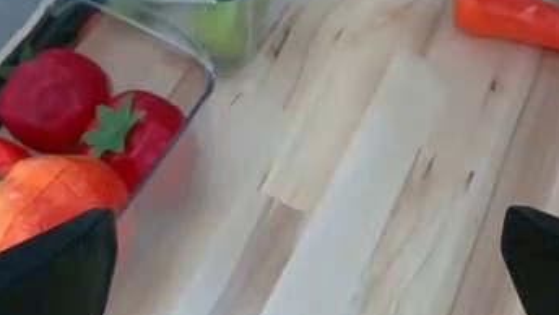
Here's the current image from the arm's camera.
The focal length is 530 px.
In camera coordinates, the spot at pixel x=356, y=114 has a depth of 37.3 cm.
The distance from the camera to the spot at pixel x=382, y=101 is 37.8 cm.
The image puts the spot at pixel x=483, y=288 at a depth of 32.3 cm.
